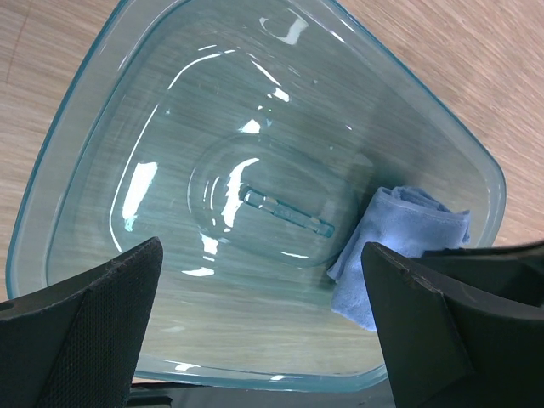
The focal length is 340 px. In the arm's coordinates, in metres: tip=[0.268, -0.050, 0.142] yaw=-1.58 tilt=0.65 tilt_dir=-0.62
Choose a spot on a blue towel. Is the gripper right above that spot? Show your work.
Blue towel: at (405, 220)
Where the gripper would land: (198, 175)
Offset right in the image ≈ 0.165 m
Offset up in the image ≈ -0.044 m
Image right, in the arm's axes = (cos(yaw), sin(yaw)) = (cos(-1.58), sin(-1.58)) = (-0.009, -1.000)
Image up, in the arm's axes = (-sin(yaw), cos(yaw)) = (1.000, -0.009)
Move = offset right × image right + offset up × image up = 0.165 × (-0.009, -1.000) + (-0.044) × (1.000, -0.009) = (-0.045, -0.165) m
Target = tip + move = (0.268, -0.050) + (-0.045, -0.165) = (0.223, -0.215) m
Distance to move = √((-0.045)² + (-0.165)²) = 0.171 m
Lined up (within 0.02 m)? 0.171 ≥ 0.02, so no
